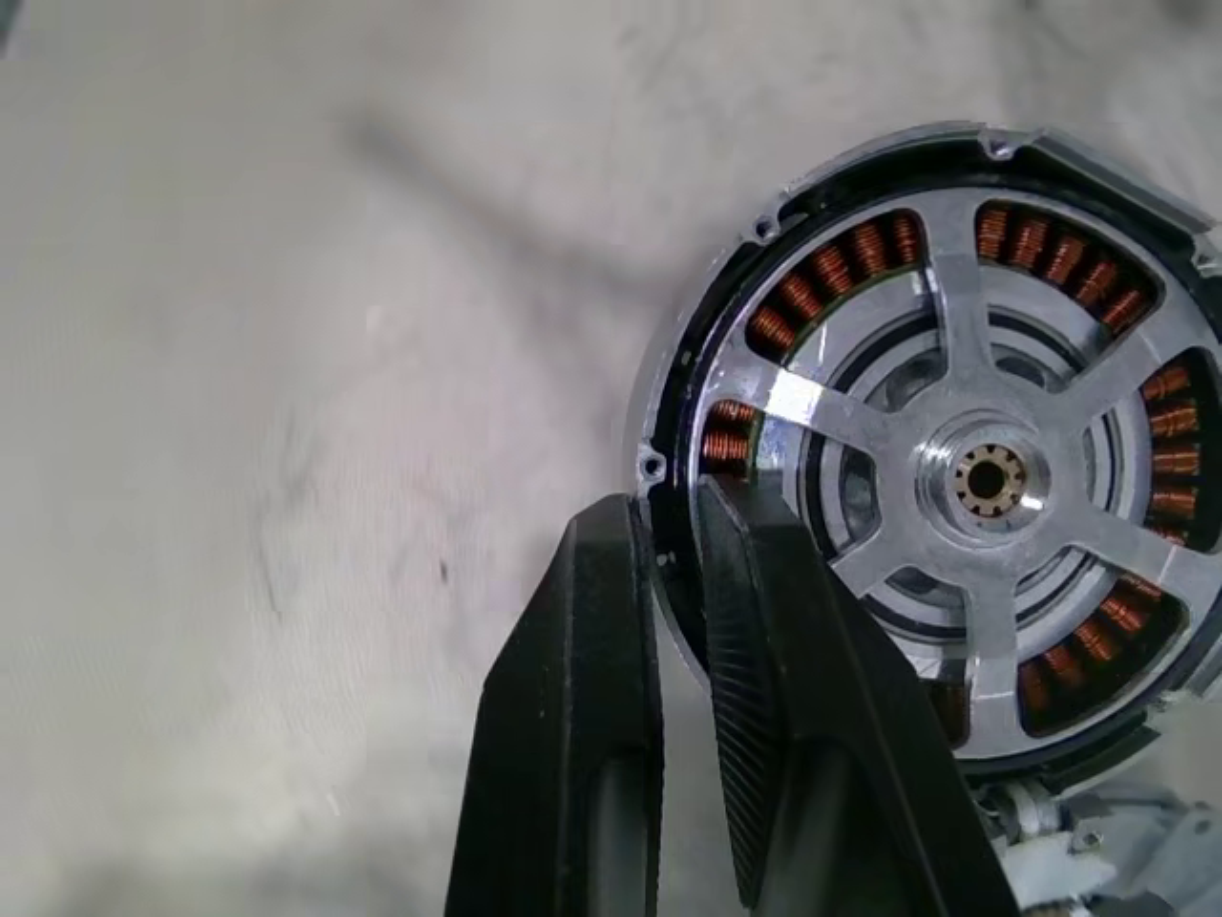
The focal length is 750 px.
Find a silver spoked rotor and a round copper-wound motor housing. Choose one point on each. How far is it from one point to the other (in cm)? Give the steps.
Silver spoked rotor: at (993, 478), depth ≈ 10.0 cm
Round copper-wound motor housing: at (917, 459), depth ≈ 9.9 cm
Offset in the image plane ≈ 1.1 cm
Depth offset = 10.0 - 9.9 = 0.1 cm
Straight-line distance = √(offset in the image plane² + depth offset²) = √(1.1² + 0.1²) = 1.1 cm
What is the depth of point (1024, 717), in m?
0.107
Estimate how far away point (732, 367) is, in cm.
10.3
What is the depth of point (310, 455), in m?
0.127
